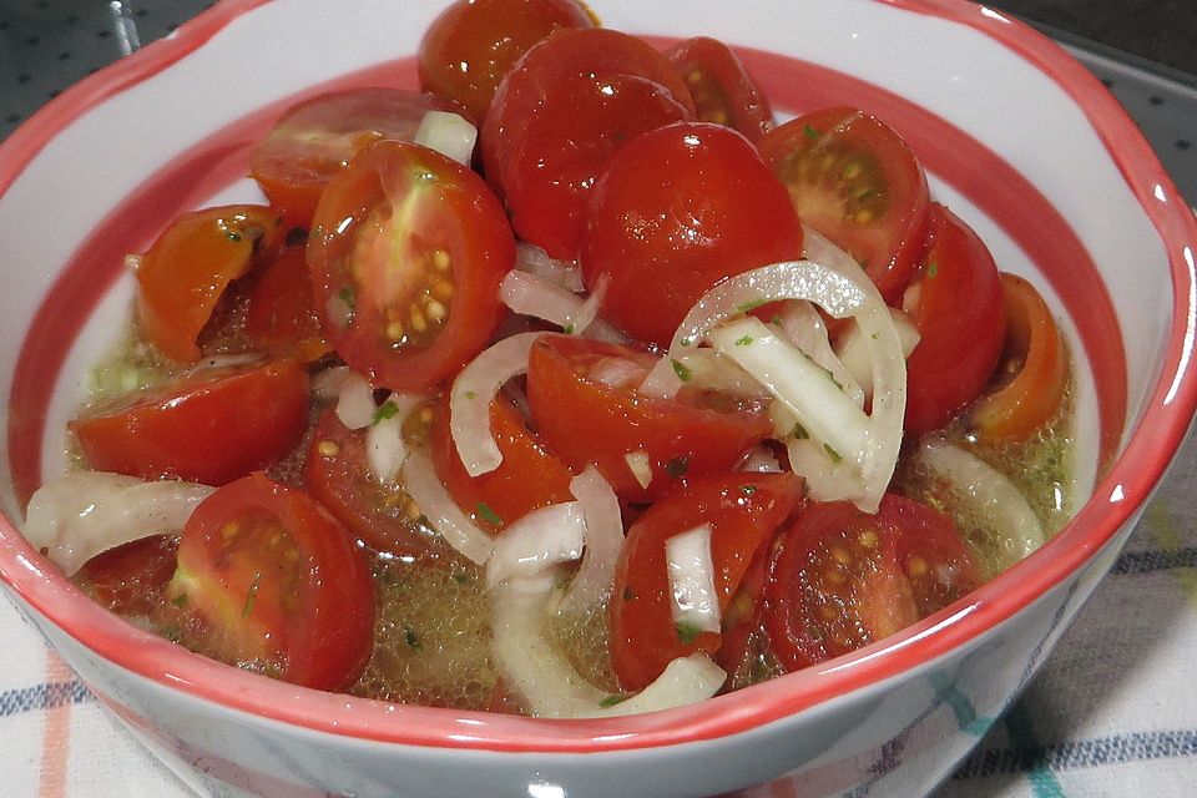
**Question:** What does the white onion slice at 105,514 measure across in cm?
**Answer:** 0.9

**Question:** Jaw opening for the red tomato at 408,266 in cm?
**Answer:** 2.6

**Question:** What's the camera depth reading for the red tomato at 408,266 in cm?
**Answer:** 23.3

